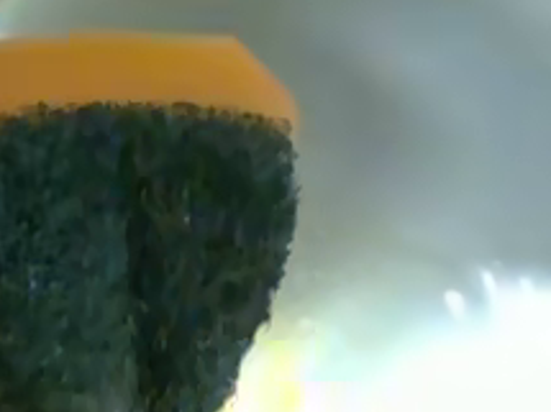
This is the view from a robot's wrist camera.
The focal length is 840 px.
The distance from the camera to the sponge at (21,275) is 0.069 m.
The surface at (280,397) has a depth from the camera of 0.161 m.
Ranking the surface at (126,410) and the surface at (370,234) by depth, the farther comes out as the surface at (370,234).
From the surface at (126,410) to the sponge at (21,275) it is 0.016 m.
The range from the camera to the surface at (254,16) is 0.134 m.
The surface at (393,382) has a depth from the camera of 0.169 m.
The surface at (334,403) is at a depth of 0.165 m.
